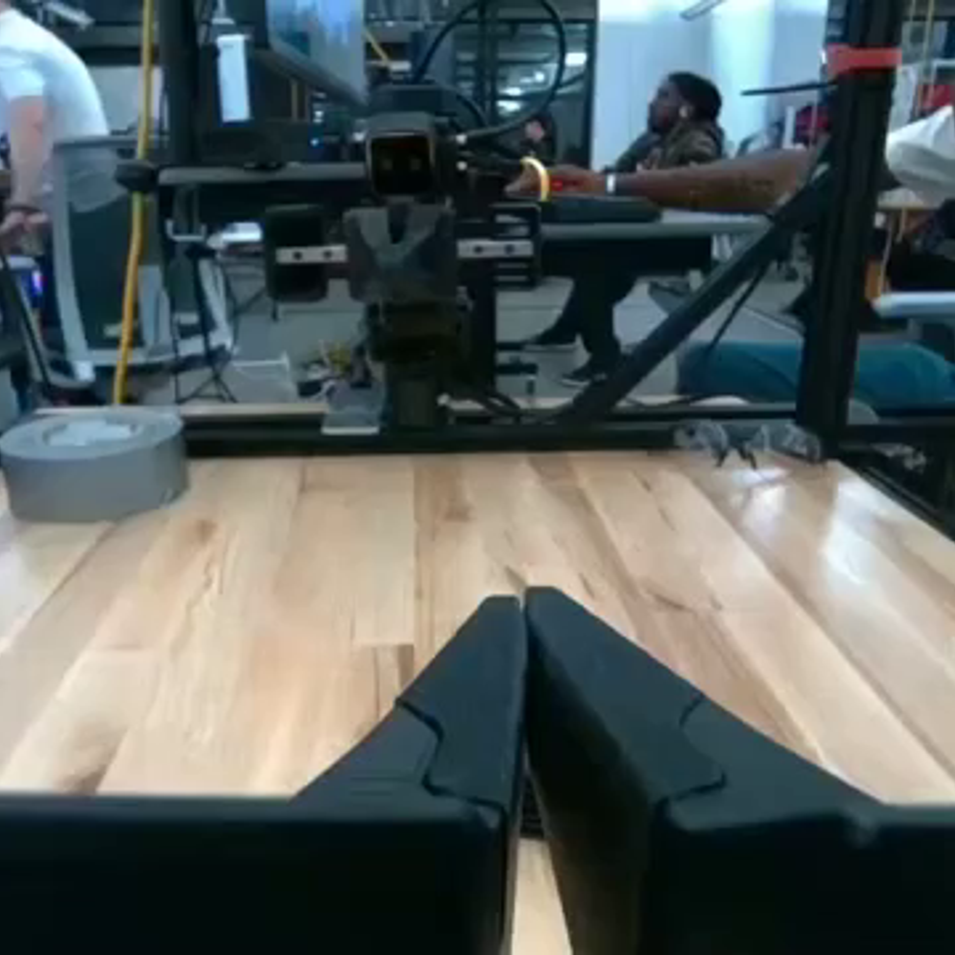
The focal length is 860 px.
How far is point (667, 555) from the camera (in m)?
0.581
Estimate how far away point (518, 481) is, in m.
0.712
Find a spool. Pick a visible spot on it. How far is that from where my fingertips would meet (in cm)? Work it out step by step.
Where the fingertips would meet: at (522, 636), depth ≈ 11.0 cm
Spool: at (91, 462), depth ≈ 62.8 cm
Ahead = object depth - fingertip depth = 62.8 - 11.0 = 51.8 cm
Right of the fingertips ≈ -26.7 cm
Down from the fingertips ≈ -3.6 cm
Straight-line distance = √(ahead² + right² + down²) = √(51.8² + (-26.7)² + (-3.6)²) = 58.4 cm
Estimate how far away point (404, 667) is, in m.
0.459
